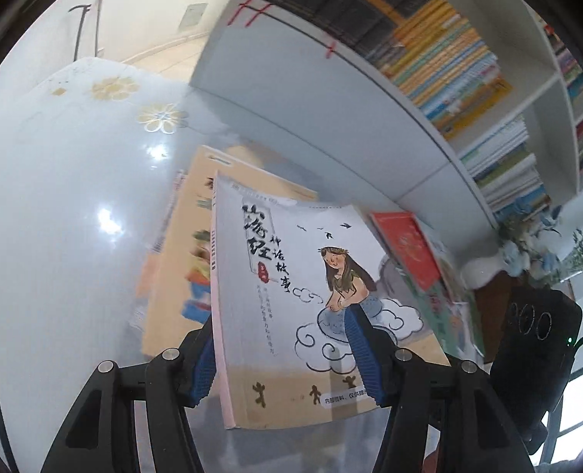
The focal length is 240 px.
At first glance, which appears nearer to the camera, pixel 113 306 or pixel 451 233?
pixel 113 306

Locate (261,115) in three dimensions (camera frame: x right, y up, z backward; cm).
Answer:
(-5.0, 20.9, -36.8)

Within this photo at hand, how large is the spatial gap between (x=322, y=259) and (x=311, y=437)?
0.169 m

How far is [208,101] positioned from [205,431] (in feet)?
1.367

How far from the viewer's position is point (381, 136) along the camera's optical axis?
0.384m

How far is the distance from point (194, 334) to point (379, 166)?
452 mm

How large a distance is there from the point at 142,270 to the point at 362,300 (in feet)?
0.585

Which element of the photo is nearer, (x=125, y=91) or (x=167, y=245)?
(x=167, y=245)

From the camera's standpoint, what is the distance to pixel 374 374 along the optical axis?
0.228ft

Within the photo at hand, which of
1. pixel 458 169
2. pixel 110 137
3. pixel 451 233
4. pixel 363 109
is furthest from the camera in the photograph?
pixel 451 233

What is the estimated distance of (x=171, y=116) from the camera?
0.855ft

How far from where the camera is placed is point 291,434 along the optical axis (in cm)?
15.1

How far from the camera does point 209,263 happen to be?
184mm

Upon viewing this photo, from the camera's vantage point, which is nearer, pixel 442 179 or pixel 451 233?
pixel 442 179

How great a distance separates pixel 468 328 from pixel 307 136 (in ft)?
1.921

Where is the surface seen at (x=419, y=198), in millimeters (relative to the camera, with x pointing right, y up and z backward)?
(301, 93, -494)

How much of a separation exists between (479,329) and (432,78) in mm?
699

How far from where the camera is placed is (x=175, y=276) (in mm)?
162

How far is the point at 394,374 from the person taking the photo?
6.5cm

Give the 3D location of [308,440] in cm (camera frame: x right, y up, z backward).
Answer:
(1.7, -18.4, -15.4)

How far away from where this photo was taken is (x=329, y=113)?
1.178ft

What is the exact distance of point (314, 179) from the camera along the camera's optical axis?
35.6 cm

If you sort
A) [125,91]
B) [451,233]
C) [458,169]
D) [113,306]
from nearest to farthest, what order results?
[113,306] → [125,91] → [458,169] → [451,233]
